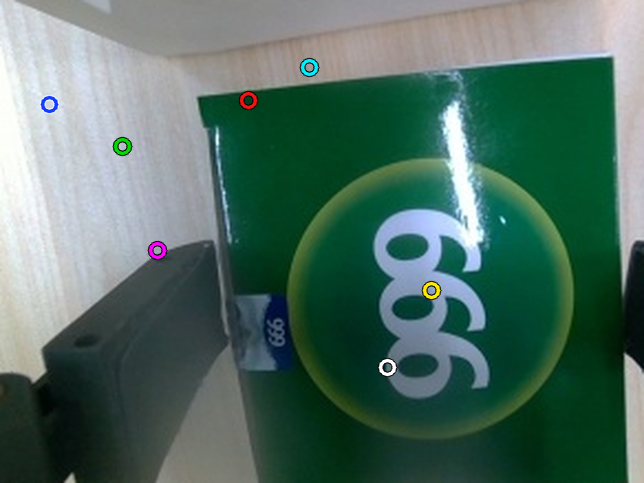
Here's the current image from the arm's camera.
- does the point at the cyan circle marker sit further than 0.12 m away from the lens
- yes
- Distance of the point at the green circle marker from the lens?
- 0.171 m
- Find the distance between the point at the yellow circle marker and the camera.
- 0.078 m
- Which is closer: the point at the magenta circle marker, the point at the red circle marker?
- the point at the red circle marker
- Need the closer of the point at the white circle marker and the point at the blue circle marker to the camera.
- the point at the white circle marker
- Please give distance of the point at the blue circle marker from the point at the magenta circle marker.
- 0.060 m
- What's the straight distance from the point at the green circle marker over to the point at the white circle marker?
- 0.131 m
